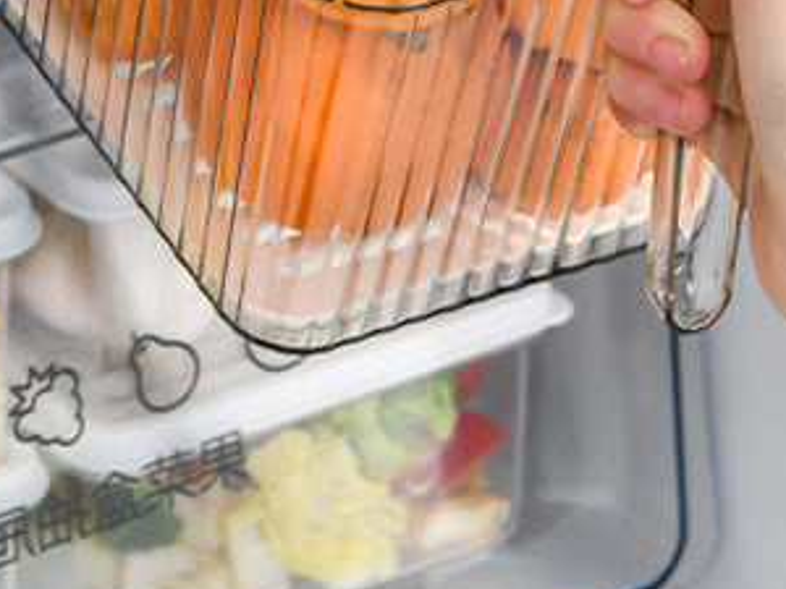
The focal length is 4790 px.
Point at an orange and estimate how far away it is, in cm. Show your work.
Position in the image: (349, 111)
Edge pixels: (195, 121), (504, 98)
Span in pixels = √((504 - 195)² + (121 - 98)²) = 310 px
Actual span ≈ 6.6 cm
Distance = focal length × actual span / span in pixels = 4790 × 6.6 / 310 = 102.0 cm
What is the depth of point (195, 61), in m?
1.03
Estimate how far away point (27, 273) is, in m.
1.14
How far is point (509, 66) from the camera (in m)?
1.02
